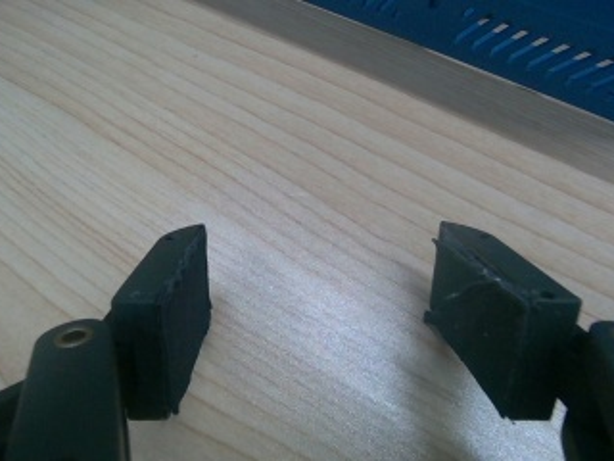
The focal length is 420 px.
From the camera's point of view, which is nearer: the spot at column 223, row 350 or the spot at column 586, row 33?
The spot at column 223, row 350.

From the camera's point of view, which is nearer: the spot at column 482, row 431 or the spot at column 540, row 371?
The spot at column 540, row 371.

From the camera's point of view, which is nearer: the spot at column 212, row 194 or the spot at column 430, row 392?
The spot at column 430, row 392.

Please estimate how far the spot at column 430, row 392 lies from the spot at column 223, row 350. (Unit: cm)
Roughly 5.1 centimetres.

